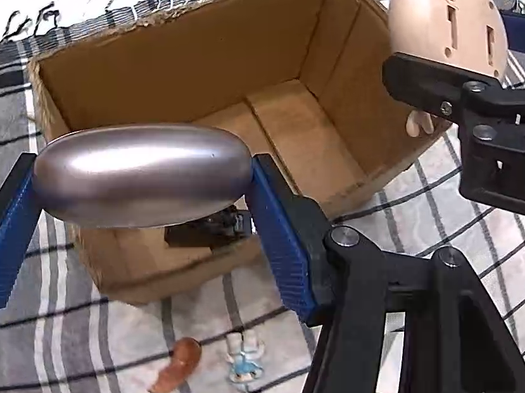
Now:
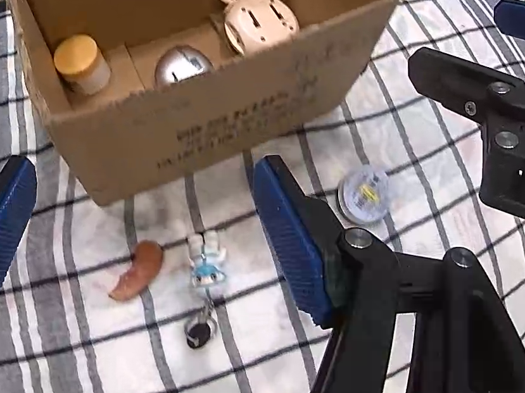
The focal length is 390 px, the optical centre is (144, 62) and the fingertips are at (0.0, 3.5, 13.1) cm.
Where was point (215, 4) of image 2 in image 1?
[252, 84]
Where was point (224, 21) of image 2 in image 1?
[262, 105]
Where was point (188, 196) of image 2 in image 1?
[226, 294]
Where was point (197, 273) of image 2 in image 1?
[236, 370]
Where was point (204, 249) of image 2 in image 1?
[243, 346]
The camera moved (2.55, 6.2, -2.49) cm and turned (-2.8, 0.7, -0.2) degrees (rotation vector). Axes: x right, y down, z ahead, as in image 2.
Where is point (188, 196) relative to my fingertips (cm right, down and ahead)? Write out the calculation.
Same point in image 1: (226, 294)
Lens distortion: too large to triangulate
Depth ≈ 29.9 cm
Right of the camera ≈ 3.5 cm
Down from the camera ≈ 10.8 cm
From the fingertips = (right, down, depth) - fingertips = (3.5, 10.8, 29.9) - (0.0, 3.5, 13.1) = (3.5, 7.3, 16.8) cm
Would the fingertips close on that exact spot? no
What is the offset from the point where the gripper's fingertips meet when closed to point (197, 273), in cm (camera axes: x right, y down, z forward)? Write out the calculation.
Same point in image 1: (236, 370)
Lens distortion: too large to triangulate
Depth ≈ 24.3 cm
Right of the camera ≈ 3.7 cm
Down from the camera ≈ 14.8 cm
From the fingertips = (right, down, depth) - fingertips = (3.7, 14.8, 24.3) - (0.0, 3.5, 13.1) = (3.7, 11.3, 11.2) cm
Would the fingertips close on that exact spot? no
